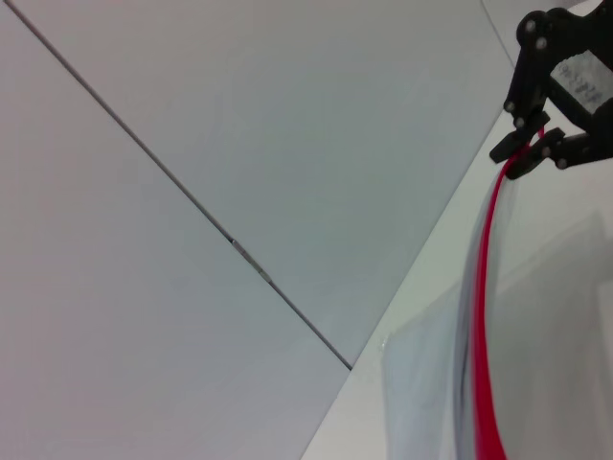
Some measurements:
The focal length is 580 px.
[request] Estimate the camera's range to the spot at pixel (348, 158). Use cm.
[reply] 48.8 cm
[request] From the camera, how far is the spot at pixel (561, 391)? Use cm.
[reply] 36.0 cm
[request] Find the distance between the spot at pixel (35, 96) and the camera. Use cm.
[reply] 33.7 cm
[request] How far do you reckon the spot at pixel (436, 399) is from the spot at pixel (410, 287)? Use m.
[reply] 0.126 m
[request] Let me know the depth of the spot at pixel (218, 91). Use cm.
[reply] 41.0 cm
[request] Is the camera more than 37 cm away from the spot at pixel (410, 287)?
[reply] yes
